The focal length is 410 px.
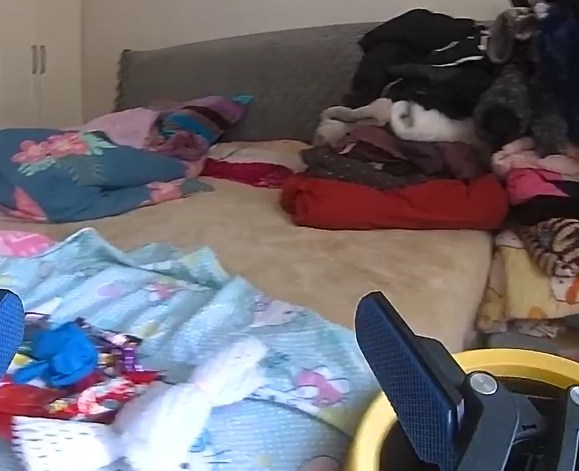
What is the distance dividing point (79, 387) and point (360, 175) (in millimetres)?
772

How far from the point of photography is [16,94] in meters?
2.290

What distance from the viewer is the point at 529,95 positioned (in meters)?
0.777

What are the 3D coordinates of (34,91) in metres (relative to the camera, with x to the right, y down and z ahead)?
(-1.832, -1.037, 2.406)

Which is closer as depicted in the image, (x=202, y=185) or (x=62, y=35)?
(x=202, y=185)

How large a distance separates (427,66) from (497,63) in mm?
197

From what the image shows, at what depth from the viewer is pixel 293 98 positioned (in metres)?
1.642

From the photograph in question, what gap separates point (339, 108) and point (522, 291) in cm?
66.1

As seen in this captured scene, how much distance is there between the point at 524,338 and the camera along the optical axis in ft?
2.500

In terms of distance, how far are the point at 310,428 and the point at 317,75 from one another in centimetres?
150.6

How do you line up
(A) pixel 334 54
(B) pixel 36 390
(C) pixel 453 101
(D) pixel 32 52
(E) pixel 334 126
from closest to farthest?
(B) pixel 36 390, (C) pixel 453 101, (E) pixel 334 126, (A) pixel 334 54, (D) pixel 32 52

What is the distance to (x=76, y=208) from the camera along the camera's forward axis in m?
0.887

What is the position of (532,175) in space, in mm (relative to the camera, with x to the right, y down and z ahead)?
(561, -110, 801)

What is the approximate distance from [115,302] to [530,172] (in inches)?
34.04

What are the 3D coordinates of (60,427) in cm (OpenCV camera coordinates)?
(-14.2, 13.5, 21.9)

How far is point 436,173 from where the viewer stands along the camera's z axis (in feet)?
3.133

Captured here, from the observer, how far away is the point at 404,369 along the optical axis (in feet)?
0.309

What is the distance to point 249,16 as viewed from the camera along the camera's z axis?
1.903 meters

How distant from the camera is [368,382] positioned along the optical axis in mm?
362

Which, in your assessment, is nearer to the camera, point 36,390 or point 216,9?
point 36,390

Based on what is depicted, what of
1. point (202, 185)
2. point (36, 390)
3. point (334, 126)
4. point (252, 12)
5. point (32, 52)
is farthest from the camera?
point (32, 52)

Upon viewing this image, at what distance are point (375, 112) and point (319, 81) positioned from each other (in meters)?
0.652
